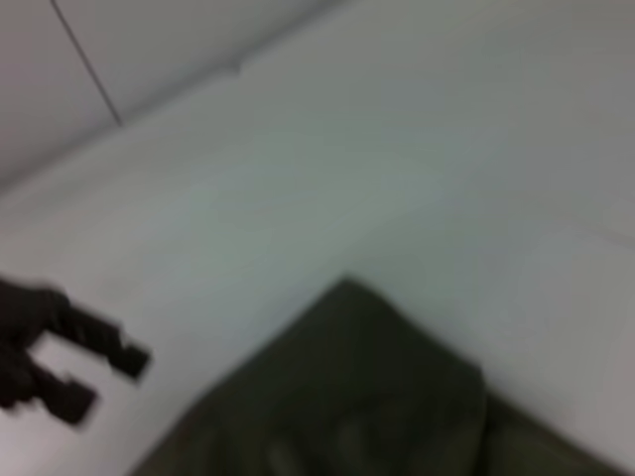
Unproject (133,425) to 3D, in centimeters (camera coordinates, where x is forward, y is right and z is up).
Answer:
(39.9, -12.5, -12.3)

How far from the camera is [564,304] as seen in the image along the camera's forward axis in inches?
15.35

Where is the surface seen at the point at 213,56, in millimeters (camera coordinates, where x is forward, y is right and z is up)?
(788, -143, 239)

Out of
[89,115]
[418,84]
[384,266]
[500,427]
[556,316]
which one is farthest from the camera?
[89,115]

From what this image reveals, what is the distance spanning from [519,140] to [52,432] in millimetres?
426

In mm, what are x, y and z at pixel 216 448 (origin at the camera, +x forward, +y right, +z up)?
(368, -65, -127)

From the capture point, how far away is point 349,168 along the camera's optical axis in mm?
545

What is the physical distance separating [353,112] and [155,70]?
0.962ft

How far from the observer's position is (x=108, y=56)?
2.339ft

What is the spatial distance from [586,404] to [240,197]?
1.097 ft

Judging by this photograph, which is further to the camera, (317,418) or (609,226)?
(609,226)

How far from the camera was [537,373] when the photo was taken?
0.360 m

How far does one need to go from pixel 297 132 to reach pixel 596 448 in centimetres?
40.0

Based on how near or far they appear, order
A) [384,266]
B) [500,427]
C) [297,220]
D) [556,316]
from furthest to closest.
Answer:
[297,220] → [384,266] → [556,316] → [500,427]

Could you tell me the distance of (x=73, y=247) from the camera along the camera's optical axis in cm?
55.6

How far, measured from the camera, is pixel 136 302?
48.3cm

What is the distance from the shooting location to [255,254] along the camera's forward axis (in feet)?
1.609

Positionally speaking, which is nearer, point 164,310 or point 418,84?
point 164,310

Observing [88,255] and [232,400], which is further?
[88,255]

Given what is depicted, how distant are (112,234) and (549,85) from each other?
0.427 metres

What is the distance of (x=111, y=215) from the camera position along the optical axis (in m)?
0.577

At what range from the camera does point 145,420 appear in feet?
1.308

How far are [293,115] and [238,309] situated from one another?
0.262 m
